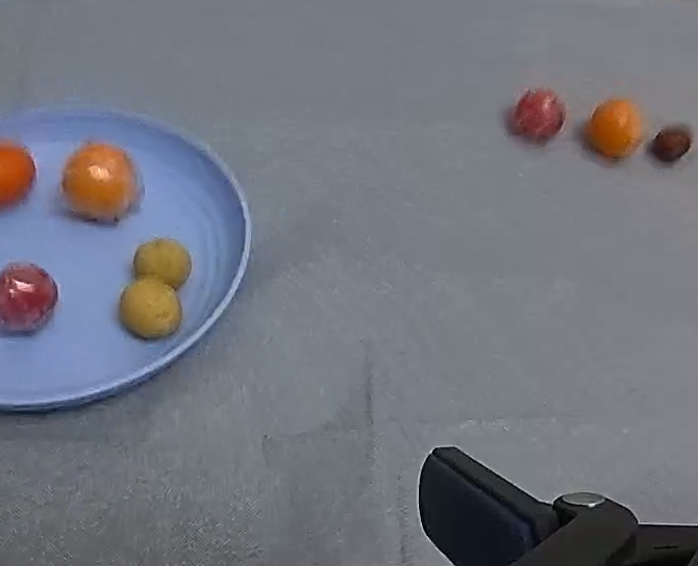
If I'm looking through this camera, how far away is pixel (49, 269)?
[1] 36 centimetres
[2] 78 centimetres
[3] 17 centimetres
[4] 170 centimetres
[1] 36 centimetres
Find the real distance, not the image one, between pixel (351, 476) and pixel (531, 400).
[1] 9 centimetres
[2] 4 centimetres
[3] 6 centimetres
[1] 9 centimetres
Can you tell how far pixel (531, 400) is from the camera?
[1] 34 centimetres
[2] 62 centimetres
[1] 34 centimetres
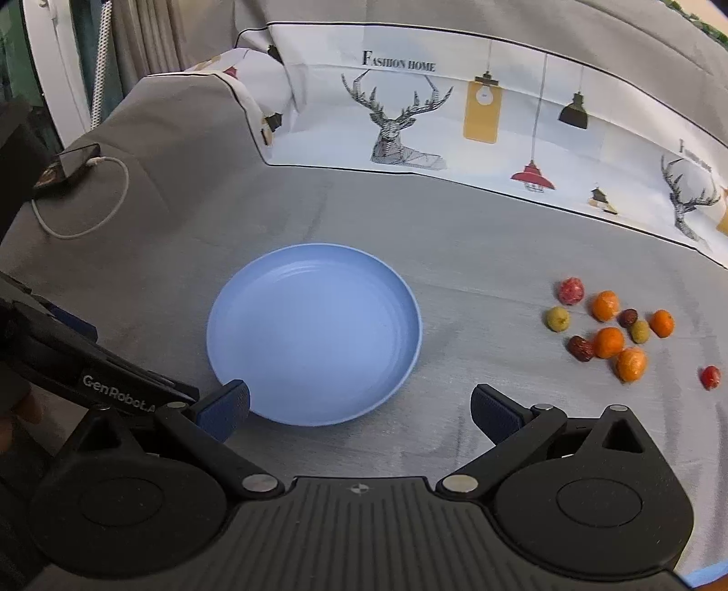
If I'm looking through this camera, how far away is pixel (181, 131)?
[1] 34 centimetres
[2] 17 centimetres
[1] 34 centimetres
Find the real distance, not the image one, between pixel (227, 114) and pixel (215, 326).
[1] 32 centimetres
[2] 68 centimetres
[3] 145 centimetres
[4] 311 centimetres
[1] 32 centimetres
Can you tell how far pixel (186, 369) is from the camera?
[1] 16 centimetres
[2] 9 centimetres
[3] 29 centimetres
[3] 29 centimetres
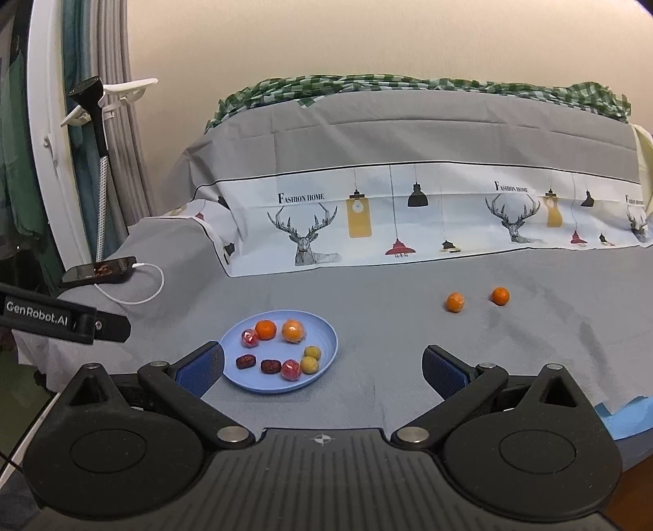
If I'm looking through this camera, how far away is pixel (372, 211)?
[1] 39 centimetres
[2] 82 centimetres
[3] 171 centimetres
[2] 82 centimetres
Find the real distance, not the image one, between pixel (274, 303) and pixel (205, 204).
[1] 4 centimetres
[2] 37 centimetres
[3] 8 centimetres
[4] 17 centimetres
[2] 37 centimetres
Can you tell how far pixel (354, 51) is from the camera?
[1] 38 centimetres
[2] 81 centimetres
[2] 81 centimetres
